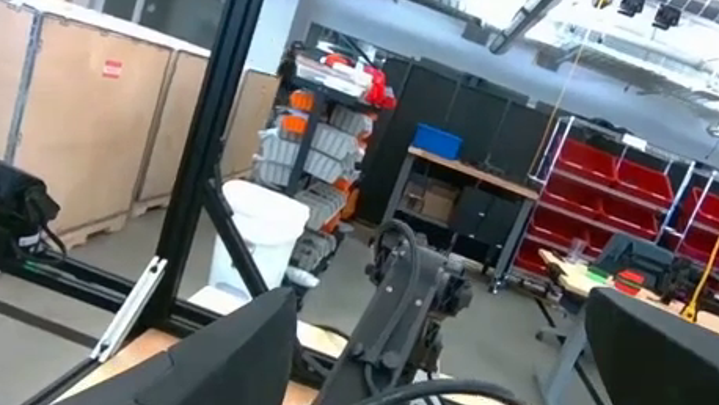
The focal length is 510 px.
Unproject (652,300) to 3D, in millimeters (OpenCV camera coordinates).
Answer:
(1495, 500, 2474)

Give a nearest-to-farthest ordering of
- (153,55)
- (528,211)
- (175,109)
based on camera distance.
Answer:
(153,55) < (175,109) < (528,211)

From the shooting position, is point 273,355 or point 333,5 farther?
point 333,5

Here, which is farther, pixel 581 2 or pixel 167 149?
pixel 581 2

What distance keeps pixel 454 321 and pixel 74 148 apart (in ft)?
7.928

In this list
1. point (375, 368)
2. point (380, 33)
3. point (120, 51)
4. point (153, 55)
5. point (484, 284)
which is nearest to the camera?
point (375, 368)

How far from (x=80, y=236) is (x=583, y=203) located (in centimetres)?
348.2

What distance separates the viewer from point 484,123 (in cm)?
424.0

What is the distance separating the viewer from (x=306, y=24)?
5.046m

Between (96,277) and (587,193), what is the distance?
390.8 centimetres

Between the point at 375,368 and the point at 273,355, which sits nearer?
the point at 273,355

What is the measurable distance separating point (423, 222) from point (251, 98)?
5.617 ft

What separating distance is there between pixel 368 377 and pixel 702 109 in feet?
17.446

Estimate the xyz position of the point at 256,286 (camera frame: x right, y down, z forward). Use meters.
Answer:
(-0.140, 0.116, 0.706)

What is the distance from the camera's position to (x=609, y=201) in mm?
3953

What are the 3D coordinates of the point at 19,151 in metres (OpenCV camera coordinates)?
(-1.282, -0.191, 2.003)

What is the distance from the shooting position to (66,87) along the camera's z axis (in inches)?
84.45

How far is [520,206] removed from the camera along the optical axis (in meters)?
4.096

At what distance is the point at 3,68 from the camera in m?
1.911

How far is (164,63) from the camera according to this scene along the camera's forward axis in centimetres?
285.5

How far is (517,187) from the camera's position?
3804 mm

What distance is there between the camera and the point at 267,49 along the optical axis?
5108mm

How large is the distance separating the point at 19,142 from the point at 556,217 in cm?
353.7
